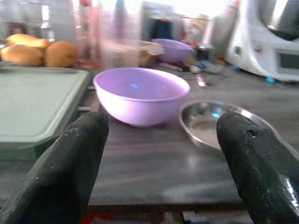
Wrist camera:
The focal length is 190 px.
The distance from the camera to pixel (x=265, y=152) is 63 mm.
The distance between the lens and the purple bowl at pixel (x=140, y=93) is 323 mm.
Along the optical axis, pixel (x=45, y=97) is offset behind pixel (x=172, y=158) by 69 mm.
Going straight from the purple bowl at pixel (x=140, y=93) to pixel (x=172, y=158) covers 136 mm.
From the lens, pixel (x=202, y=91) is about 441 mm away.
